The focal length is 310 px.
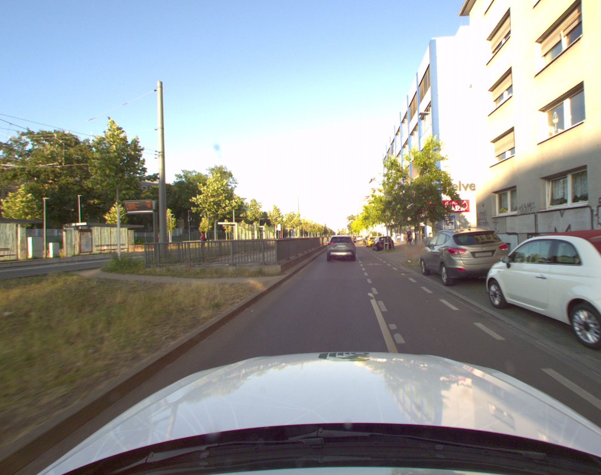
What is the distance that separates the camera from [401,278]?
10881 mm

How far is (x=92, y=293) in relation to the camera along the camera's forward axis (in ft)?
29.7

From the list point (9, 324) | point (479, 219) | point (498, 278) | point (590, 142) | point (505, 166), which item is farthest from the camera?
point (479, 219)

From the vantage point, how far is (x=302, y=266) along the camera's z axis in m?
15.5

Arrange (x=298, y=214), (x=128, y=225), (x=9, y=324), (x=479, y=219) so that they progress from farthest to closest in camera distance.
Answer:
(x=298, y=214)
(x=128, y=225)
(x=479, y=219)
(x=9, y=324)

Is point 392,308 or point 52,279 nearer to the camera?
point 392,308

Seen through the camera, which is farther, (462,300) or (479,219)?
(479,219)

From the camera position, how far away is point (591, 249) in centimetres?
373

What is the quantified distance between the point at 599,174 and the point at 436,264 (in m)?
5.72

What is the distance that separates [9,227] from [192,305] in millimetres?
24272

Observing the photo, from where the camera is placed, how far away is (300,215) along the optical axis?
6352 cm

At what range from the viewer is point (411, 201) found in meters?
14.7

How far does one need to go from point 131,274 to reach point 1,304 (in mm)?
5025

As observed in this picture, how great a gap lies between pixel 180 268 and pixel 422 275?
9.51 meters

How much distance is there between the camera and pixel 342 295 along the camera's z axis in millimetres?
8212

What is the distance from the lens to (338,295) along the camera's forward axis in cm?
821

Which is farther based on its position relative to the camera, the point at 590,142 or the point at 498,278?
the point at 590,142

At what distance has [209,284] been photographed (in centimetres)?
980

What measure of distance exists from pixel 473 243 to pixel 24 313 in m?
10.2

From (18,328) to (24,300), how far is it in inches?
96.0

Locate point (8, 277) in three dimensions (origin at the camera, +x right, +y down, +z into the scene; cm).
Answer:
(-951, 131, 1162)

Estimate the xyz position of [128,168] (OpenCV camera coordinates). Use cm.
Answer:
(-712, -287, 1417)

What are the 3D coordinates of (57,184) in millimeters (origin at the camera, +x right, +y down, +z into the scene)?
(-44067, -9703, 63365)
